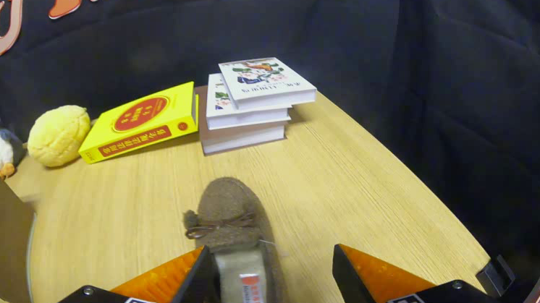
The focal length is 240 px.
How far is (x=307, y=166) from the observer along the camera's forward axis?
15.54 inches

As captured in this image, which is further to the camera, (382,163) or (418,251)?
(382,163)

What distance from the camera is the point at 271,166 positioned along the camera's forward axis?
15.71 inches

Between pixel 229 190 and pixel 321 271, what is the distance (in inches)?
6.07

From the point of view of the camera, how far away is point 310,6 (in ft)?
2.008

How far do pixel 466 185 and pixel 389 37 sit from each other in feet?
2.031

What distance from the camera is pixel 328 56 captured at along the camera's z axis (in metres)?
0.728

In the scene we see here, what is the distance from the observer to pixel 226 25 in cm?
58.9

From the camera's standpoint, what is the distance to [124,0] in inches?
16.73

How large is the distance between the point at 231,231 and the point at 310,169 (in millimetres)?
212

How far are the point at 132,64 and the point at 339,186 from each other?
65.5cm

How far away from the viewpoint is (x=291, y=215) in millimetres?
309

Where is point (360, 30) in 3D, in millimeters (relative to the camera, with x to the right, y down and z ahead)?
(306, -475, 665)

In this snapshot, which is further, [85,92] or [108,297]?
[85,92]

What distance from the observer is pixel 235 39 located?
0.623 meters

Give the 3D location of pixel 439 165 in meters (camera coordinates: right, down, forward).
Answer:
(0.557, 0.049, 0.636)

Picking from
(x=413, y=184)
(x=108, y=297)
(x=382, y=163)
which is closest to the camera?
(x=108, y=297)

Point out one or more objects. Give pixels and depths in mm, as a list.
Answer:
- bench (120,211): 309 mm
